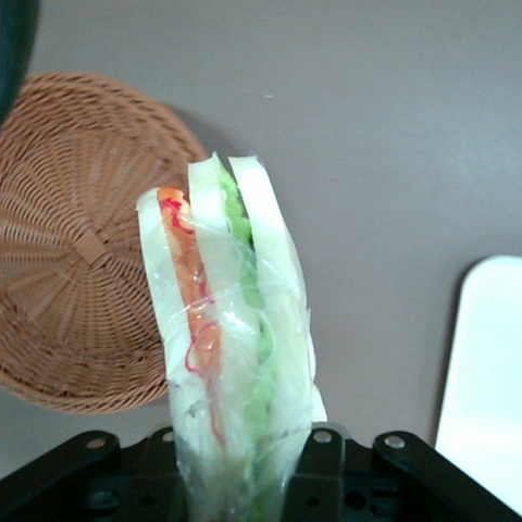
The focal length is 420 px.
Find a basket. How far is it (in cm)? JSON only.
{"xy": [45, 305], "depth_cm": 41.3}
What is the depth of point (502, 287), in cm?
37.5
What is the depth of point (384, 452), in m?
0.11
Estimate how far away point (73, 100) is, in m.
0.35
